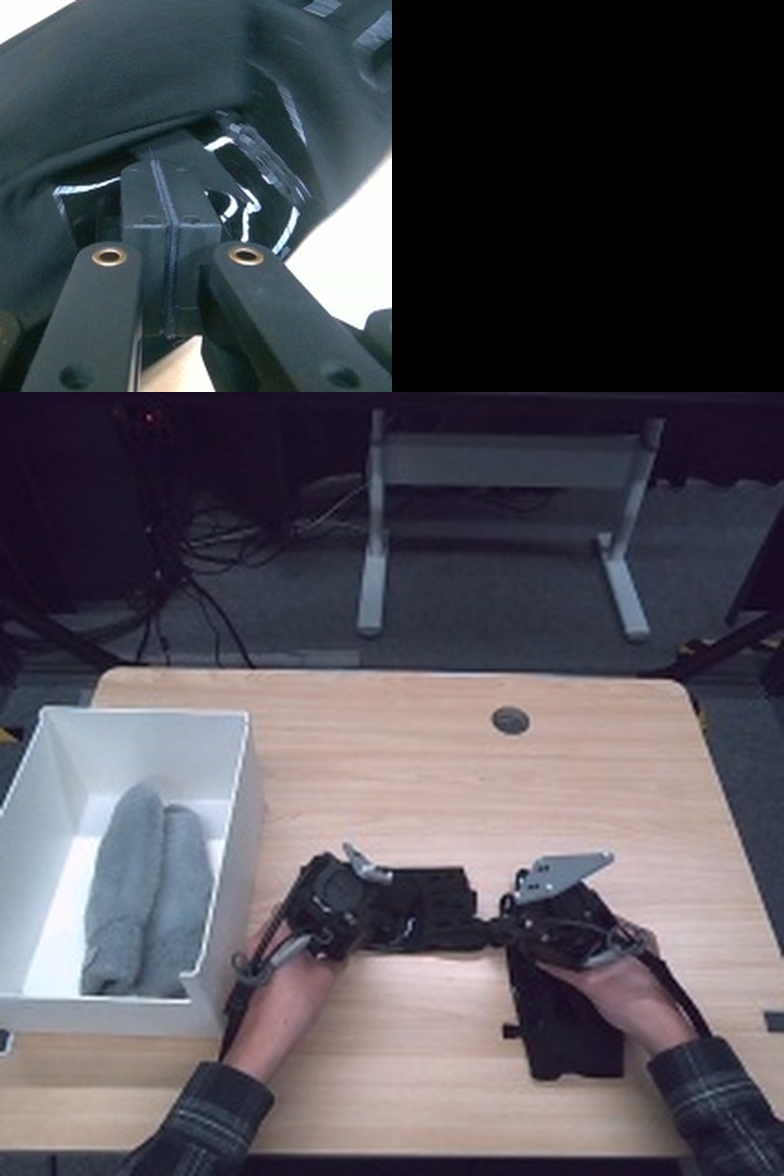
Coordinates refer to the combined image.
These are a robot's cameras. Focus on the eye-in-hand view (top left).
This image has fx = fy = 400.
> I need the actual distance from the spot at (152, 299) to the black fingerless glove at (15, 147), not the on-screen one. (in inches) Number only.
3.0
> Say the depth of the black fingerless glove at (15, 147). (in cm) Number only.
12.7
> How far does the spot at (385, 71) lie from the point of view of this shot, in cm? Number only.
15.1
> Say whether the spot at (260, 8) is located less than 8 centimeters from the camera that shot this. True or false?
false
